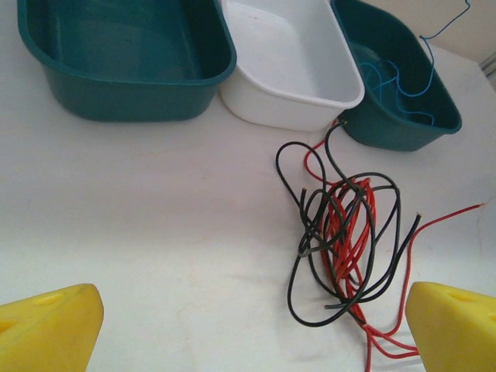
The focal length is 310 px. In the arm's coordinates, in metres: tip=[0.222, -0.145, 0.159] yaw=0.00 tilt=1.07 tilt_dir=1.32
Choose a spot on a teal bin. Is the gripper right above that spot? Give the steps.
Teal bin: at (119, 60)
Spot straight below the gripper: (166, 342)
Error right in the image ~ -0.085 m
Error up in the image ~ 0.252 m
Image right, in the arm's axes = (cos(yaw), sin(yaw)) = (cos(0.00), sin(0.00)) = (1.000, 0.000)
Image up, in the arm's axes = (-sin(yaw), cos(yaw)) = (0.000, 1.000)
Move = error right * image right + error up * image up = -0.085 * (1.000, 0.000) + 0.252 * (0.000, 1.000) = (-0.085, 0.252) m
Target = tip + move = (0.222, -0.145) + (-0.085, 0.252) = (0.137, 0.107) m
Length of the move = sqrt((-0.085)**2 + 0.252**2) = 0.266 m
Lined up (within 0.02 m)? 0.266 >= 0.02, so no
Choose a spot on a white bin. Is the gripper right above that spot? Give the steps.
White bin: at (295, 79)
Spot straight below the gripper: (166, 342)
Error right in the image ~ 0.124 m
Error up in the image ~ 0.318 m
Image right, in the arm's axes = (cos(yaw), sin(yaw)) = (cos(0.00), sin(0.00)) = (1.000, 0.000)
Image up, in the arm's axes = (-sin(yaw), cos(yaw)) = (0.000, 1.000)
Move = error right * image right + error up * image up = 0.124 * (1.000, 0.000) + 0.318 * (0.000, 1.000) = (0.124, 0.318) m
Target = tip + move = (0.222, -0.145) + (0.124, 0.318) = (0.346, 0.173) m
Length of the move = sqrt(0.124**2 + 0.318**2) = 0.341 m
Lined up (within 0.02 m)? 0.341 >= 0.02, so no
